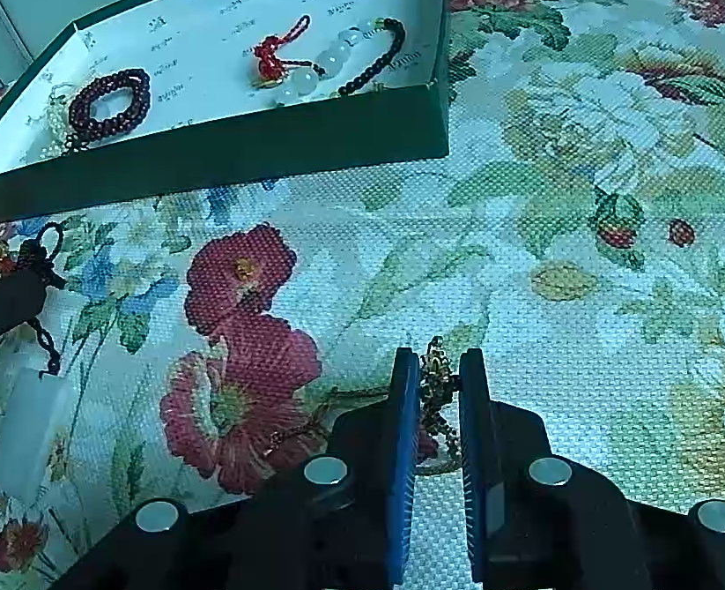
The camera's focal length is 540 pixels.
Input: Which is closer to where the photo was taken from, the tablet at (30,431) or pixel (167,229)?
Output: tablet at (30,431)
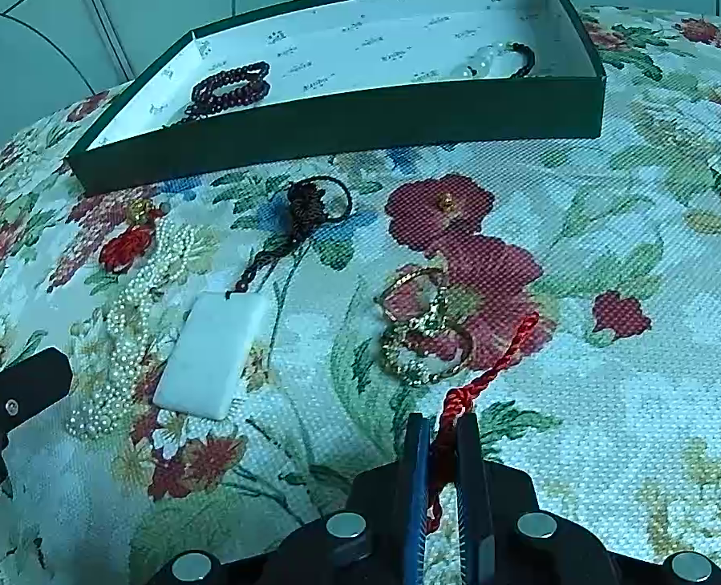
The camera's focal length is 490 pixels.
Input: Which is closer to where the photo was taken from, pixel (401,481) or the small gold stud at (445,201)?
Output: pixel (401,481)
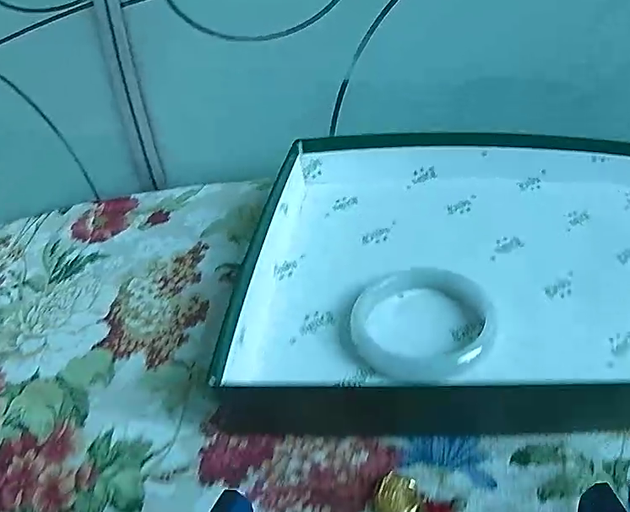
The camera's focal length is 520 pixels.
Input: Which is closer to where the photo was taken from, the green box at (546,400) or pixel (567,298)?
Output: green box at (546,400)
